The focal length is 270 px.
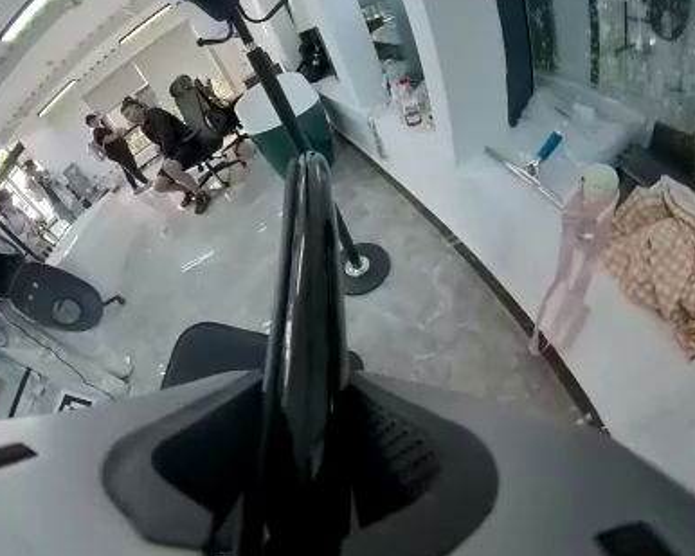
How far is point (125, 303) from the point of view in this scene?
176.9cm

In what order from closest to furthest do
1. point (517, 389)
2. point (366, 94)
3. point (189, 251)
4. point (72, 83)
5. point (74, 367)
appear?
point (517, 389), point (74, 367), point (366, 94), point (189, 251), point (72, 83)

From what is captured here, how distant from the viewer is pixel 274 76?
61.4 centimetres

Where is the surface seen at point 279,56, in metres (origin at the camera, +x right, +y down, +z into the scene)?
(-0.689, -2.530, 2.440)

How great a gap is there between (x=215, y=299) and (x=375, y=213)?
104.4cm

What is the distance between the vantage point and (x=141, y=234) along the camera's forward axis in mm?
2493

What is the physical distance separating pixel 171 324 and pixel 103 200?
7.138 ft

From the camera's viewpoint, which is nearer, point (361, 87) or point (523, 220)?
point (523, 220)

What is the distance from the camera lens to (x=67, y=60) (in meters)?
2.012

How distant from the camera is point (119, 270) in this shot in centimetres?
213.1

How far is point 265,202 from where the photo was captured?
1968mm

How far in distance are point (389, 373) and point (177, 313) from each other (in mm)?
1317

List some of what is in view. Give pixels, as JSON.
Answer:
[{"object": "thin backrest", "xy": [303, 306]}]

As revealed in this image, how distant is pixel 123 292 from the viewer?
188.2 cm

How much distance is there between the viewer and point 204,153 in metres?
2.255

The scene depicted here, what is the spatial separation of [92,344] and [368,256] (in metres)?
1.542

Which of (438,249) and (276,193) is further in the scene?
(276,193)

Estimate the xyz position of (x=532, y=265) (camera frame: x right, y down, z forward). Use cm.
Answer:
(50.9, -2.3, 70.3)
